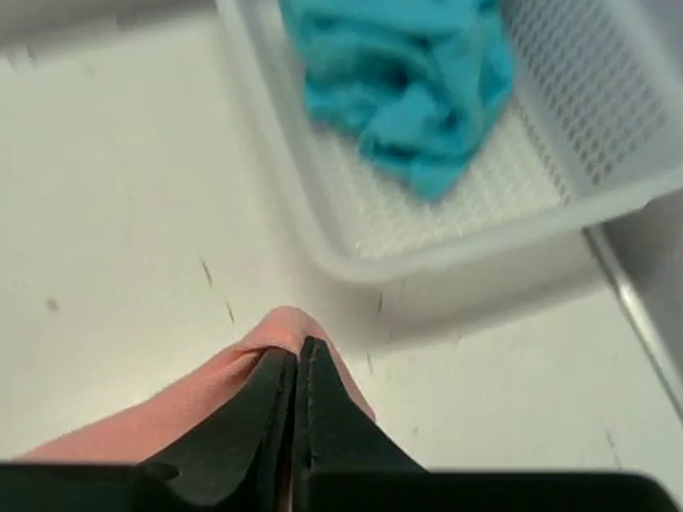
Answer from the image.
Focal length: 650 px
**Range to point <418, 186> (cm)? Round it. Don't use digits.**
Forty-eight centimetres.

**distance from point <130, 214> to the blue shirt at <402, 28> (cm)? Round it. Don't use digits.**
Twenty-four centimetres.

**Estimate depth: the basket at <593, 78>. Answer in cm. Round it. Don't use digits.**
Forty-seven centimetres.

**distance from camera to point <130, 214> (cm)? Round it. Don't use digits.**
Forty-eight centimetres.

